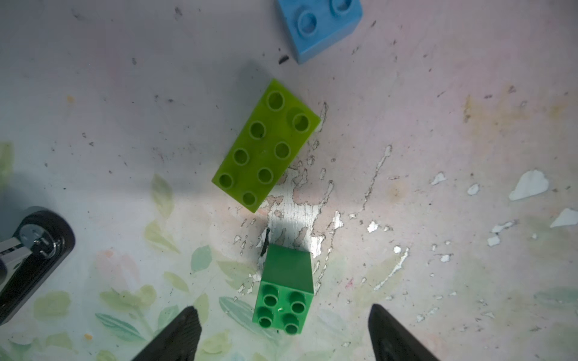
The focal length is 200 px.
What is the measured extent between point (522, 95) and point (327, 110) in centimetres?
10.4

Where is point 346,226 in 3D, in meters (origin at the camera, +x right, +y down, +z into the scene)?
(0.045, 0.022, 0.142)

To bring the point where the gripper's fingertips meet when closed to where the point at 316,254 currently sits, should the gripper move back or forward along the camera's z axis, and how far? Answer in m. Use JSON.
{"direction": "forward", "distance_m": 0.056}

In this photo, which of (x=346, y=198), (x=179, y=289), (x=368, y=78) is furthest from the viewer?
(x=179, y=289)

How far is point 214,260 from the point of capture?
0.161 meters

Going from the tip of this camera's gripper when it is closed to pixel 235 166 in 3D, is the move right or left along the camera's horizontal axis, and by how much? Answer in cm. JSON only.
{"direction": "left", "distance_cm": 2.7}

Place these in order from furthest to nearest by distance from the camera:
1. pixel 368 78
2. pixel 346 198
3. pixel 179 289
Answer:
pixel 179 289, pixel 346 198, pixel 368 78

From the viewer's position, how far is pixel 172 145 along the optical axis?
13.5 cm

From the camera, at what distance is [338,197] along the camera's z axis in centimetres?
13.6

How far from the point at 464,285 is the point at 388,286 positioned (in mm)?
53

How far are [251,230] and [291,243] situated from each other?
1.22 inches

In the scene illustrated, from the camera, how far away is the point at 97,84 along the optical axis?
12.7 cm

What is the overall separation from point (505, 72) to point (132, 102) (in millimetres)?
213

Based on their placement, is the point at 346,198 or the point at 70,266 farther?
the point at 70,266

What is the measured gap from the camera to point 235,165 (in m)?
0.116

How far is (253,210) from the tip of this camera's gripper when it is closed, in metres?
0.053

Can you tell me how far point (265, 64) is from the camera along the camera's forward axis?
115mm

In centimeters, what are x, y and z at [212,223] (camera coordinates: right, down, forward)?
(-5.2, 2.1, 15.0)

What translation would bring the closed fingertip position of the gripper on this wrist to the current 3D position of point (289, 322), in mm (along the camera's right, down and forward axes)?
(4, 21, 25)

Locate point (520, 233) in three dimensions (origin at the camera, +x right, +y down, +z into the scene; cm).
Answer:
(15.6, 2.4, 13.3)

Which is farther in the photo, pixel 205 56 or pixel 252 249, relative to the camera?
pixel 252 249

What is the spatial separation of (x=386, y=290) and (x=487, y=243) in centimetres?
7.3

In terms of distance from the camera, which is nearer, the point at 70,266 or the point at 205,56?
the point at 205,56

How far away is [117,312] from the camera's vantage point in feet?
0.619

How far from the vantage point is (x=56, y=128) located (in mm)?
138

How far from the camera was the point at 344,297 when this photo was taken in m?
0.161

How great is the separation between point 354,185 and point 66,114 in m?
0.196
